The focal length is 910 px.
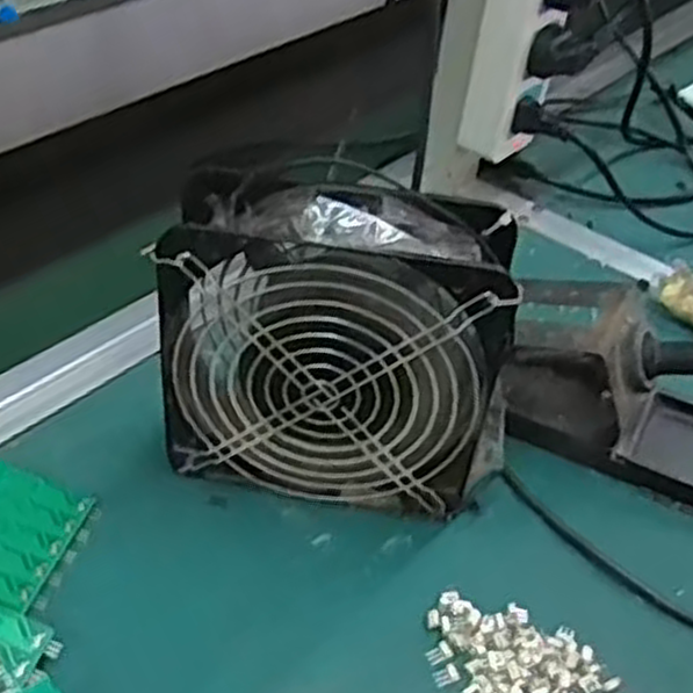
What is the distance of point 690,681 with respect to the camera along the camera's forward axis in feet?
1.314

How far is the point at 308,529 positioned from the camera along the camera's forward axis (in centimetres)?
44.6

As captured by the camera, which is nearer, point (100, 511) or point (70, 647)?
point (70, 647)

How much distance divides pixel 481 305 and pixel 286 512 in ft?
0.491

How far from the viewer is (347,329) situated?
1.292ft

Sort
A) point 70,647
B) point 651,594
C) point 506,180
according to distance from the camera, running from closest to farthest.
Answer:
point 70,647 < point 651,594 < point 506,180

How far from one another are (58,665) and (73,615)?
0.027 meters

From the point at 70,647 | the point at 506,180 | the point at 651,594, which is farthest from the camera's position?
the point at 506,180

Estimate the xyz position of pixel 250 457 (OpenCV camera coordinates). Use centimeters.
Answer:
(-4.8, 5.5, 44.6)

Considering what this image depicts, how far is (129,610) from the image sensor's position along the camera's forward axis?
40.1cm

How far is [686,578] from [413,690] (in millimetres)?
152

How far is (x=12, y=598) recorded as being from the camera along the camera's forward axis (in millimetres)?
388

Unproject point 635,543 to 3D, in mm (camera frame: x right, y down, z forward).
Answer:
(143, 99, 454)

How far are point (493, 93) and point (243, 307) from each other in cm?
32.5

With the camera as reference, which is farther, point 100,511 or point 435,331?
point 100,511

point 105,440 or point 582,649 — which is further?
point 105,440

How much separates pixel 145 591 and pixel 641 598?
234 millimetres

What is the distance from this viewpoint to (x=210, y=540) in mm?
434

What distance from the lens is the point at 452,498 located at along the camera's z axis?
1.478ft

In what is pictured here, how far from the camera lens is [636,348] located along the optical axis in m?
0.476

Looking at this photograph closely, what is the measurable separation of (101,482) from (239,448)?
0.250ft

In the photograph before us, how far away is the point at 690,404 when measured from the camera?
1.733ft

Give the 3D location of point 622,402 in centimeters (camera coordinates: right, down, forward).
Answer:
(14.1, 3.0, 47.7)
